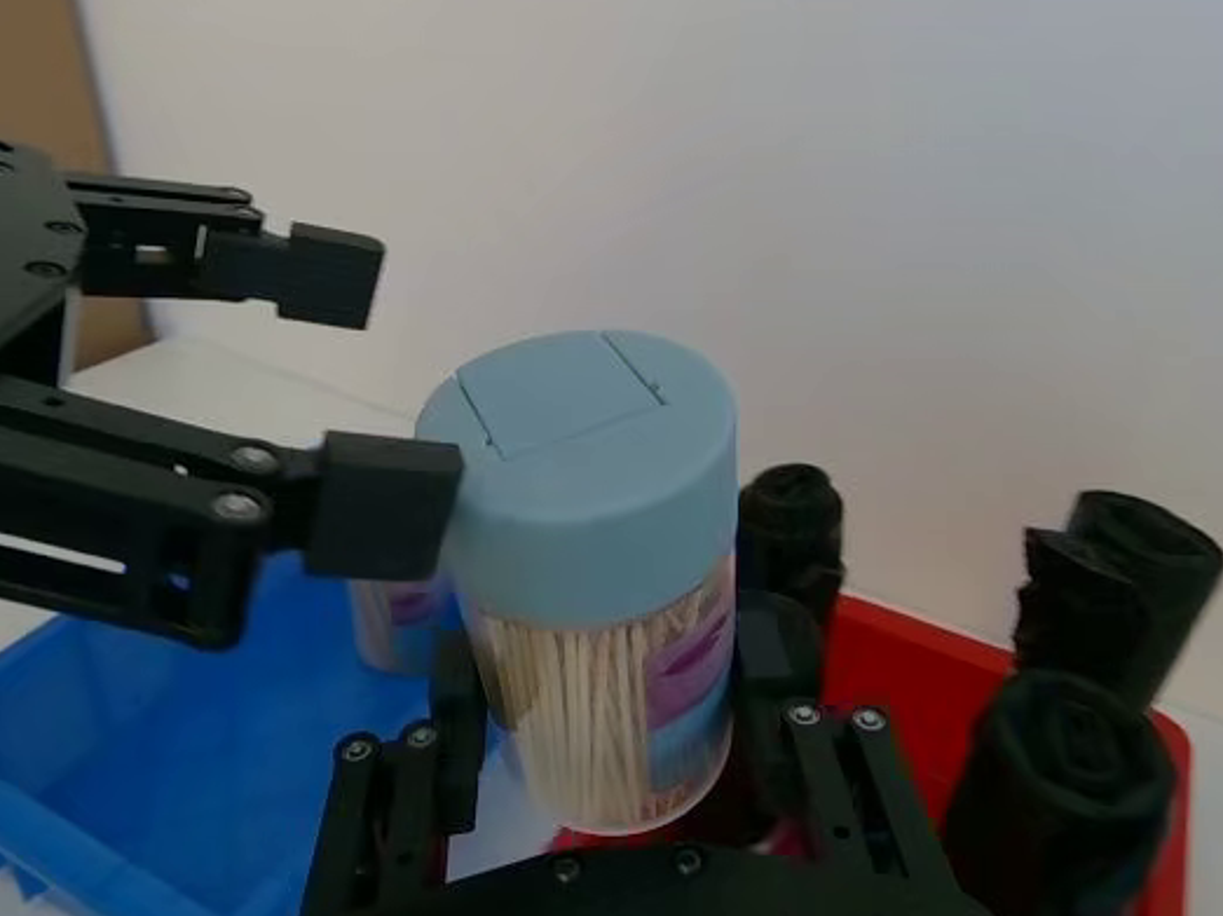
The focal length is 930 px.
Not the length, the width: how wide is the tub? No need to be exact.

4 centimeters

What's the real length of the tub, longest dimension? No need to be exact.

8 centimeters

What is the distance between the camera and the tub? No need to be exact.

12 centimeters

